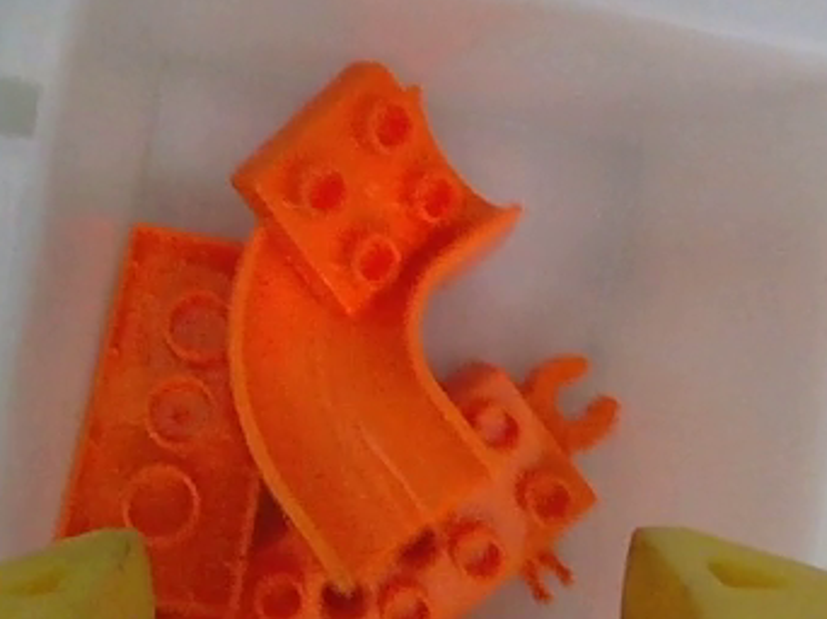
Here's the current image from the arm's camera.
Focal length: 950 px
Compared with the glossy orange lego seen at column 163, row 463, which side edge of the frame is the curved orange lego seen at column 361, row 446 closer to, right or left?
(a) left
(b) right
b

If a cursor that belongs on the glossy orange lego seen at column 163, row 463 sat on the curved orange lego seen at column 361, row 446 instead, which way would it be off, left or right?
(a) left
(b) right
b

